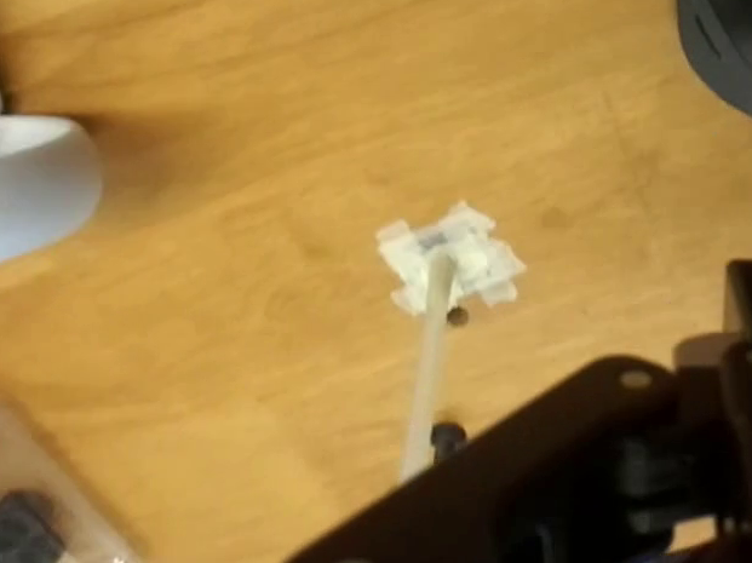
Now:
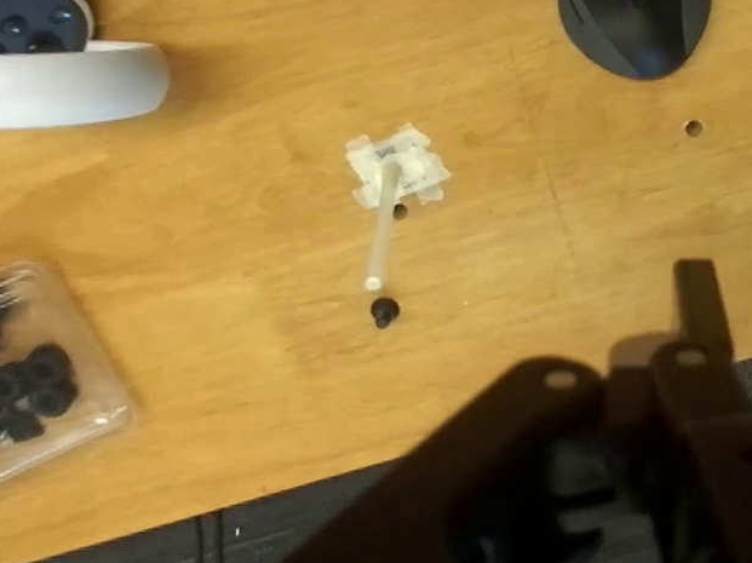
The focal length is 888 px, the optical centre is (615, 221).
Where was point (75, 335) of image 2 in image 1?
[51, 480]
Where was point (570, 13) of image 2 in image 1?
[696, 36]
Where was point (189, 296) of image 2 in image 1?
[190, 429]
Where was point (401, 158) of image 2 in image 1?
[455, 248]
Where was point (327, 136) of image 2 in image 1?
[350, 223]
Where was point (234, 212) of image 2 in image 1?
[234, 327]
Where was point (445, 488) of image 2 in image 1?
on the gripper
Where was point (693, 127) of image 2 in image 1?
out of view
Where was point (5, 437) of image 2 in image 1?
out of view
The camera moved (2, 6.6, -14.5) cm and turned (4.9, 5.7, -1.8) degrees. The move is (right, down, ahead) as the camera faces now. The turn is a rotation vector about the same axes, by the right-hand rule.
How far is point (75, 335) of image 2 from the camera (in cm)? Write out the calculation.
In image 1: (51, 480)
Lens distortion: small
Without the rotation = (51, 480) rotated by (-4.9, -5.7, 1.8) degrees = (-112, 566)
Parallax in y = 566 − 335 = 231 px
Pixels from centre = 566 − 221 = 345 px
Depth = (focal length × move down − pixels from centre × move ahead) / parallax = (888 × 6.6 − 345 × (-14.5)) / 231 = (5860.8 − (-5002.5)) / 231 = 10863.3 / 231 = 47.0 cm
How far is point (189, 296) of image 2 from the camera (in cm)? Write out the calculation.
In image 1: (190, 429)
Lens distortion: small
Without the rotation = (190, 429) rotated by (-4.9, -5.7, 1.8) degrees = (55, 509)
Parallax in y = 509 − 296 = 213 px
Pixels from centre = 509 − 221 = 288 px
Depth = (focal length × move down − pixels from centre × move ahead) / parallax = (888 × 6.6 − 288 × (-14.5)) / 213 = (5860.8 − (-4176)) / 213 = 10036.8 / 213 = 47.1 cm
